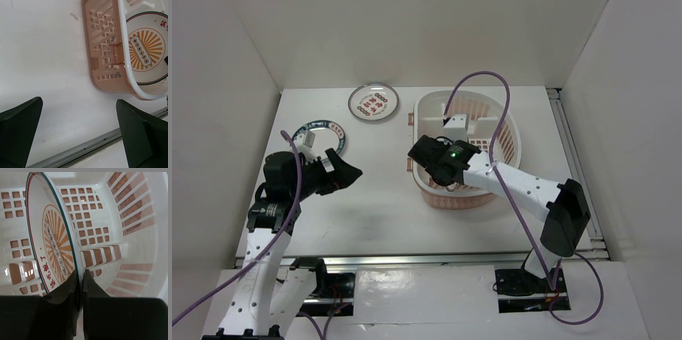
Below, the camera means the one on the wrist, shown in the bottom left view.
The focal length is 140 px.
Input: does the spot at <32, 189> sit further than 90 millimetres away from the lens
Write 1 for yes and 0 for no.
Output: 1
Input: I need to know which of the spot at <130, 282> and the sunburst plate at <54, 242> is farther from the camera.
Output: The spot at <130, 282>.
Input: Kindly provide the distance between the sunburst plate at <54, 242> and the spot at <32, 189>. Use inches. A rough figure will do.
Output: 3 inches.
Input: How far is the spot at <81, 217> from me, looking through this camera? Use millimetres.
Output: 338 millimetres.
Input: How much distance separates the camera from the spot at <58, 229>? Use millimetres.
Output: 174 millimetres.
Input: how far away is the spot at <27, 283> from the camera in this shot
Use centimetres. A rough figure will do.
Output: 29 centimetres.
